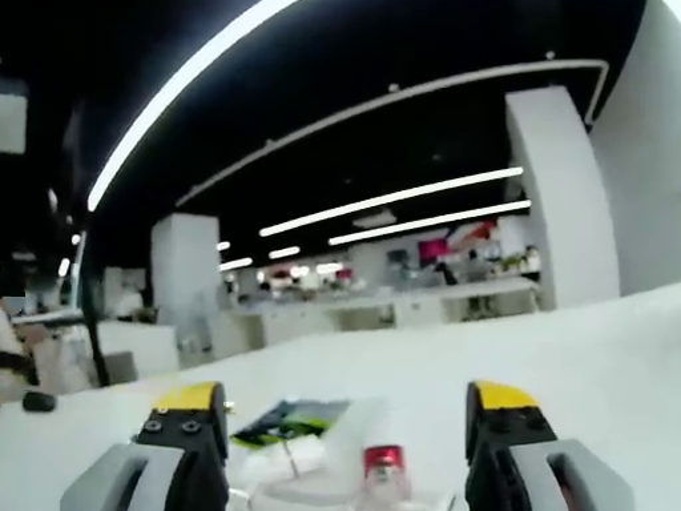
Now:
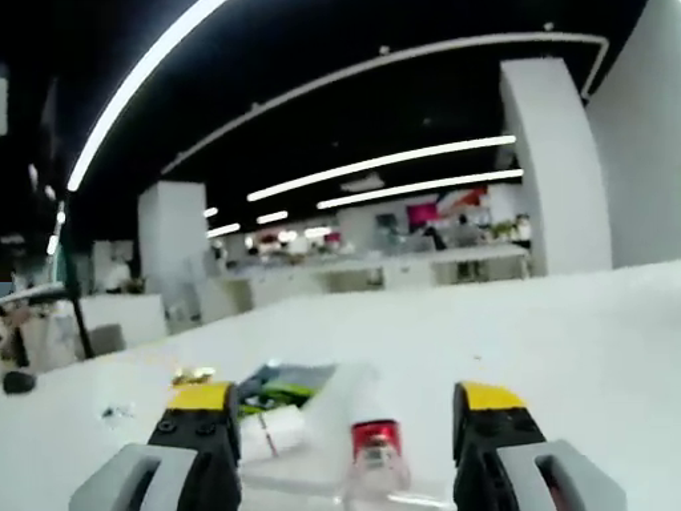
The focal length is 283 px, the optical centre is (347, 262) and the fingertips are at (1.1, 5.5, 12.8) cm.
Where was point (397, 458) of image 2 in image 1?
[400, 474]
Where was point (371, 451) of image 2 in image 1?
[379, 469]
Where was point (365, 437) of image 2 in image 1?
[373, 458]
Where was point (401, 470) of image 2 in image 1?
[404, 484]
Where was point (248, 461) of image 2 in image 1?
[274, 481]
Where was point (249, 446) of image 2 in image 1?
[275, 470]
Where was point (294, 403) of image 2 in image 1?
[312, 433]
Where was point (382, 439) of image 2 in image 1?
[388, 461]
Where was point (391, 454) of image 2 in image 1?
[396, 472]
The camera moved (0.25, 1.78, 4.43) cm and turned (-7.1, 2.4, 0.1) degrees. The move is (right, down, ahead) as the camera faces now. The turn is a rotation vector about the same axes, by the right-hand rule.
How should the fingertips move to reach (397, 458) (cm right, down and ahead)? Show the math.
In image 1: (400, 474)
Lens distortion: too large to triangulate
Depth ≈ 15.3 cm
Right of the camera ≈ 3.3 cm
Down from the camera ≈ 13.0 cm
From the fingertips = (right, down, depth) − fingertips = (3.3, 13.0, 15.3) − (1.1, 5.5, 12.8) = (2.2, 7.5, 2.5) cm
Between the fingers? no
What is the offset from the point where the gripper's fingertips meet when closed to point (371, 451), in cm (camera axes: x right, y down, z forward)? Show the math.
In image 1: (379, 469)
Lens distortion: too large to triangulate
Depth ≈ 15.8 cm
Right of the camera ≈ 1.6 cm
Down from the camera ≈ 12.6 cm
From the fingertips = (right, down, depth) − fingertips = (1.6, 12.6, 15.8) − (1.1, 5.5, 12.8) = (0.5, 7.1, 3.0) cm
Between the fingers? no
